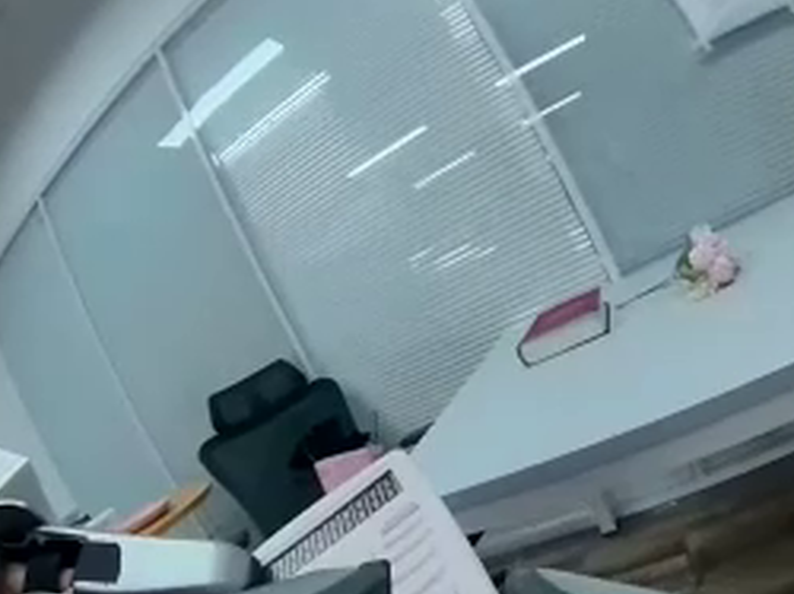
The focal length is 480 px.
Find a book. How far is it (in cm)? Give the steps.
Location: (573, 322)
Endpoints: (517, 350), (608, 305)
Size in pixels = sqrt((608 - 517)^2 + (350 - 305)^2) = 102 px
Real size ≈ 19.6 cm
Depth = focal length * real size / size in pixels = 480 * 19.6 / 102 = 92.2 cm
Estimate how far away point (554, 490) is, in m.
0.517
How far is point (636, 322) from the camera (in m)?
0.848
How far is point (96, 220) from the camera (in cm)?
198.8
